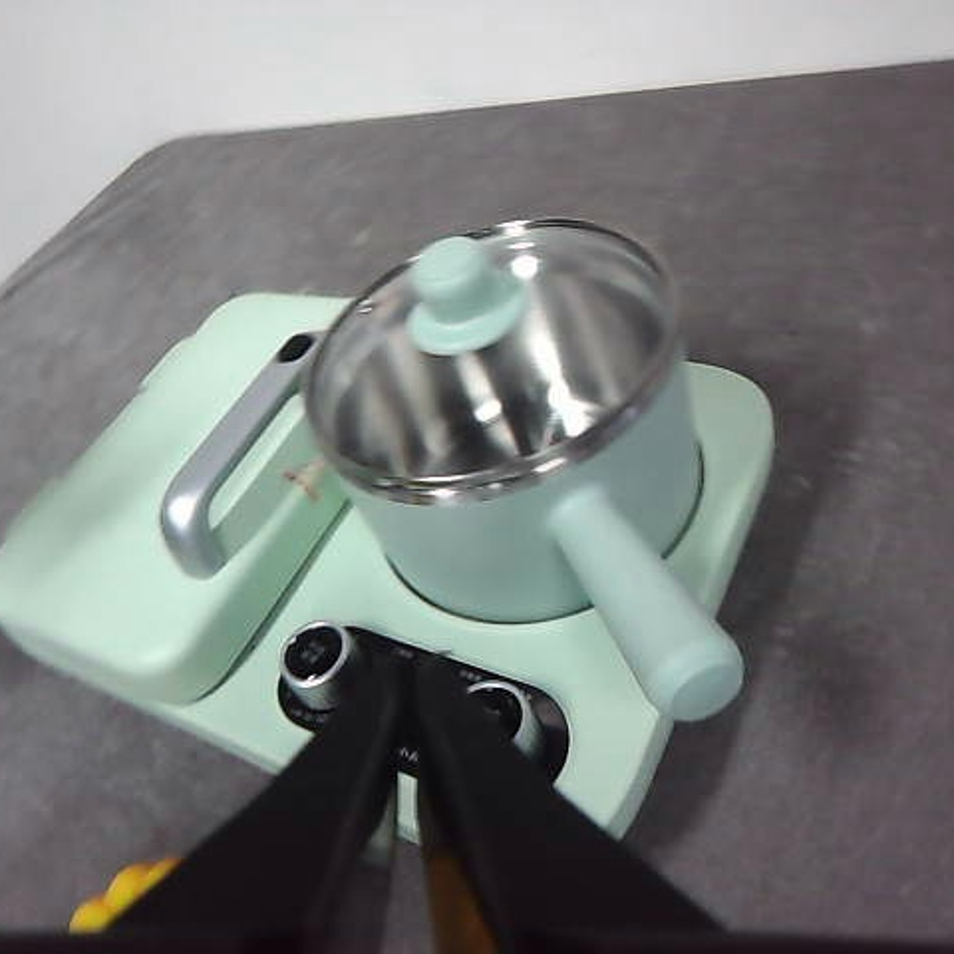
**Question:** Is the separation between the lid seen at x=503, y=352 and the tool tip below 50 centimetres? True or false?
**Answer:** true

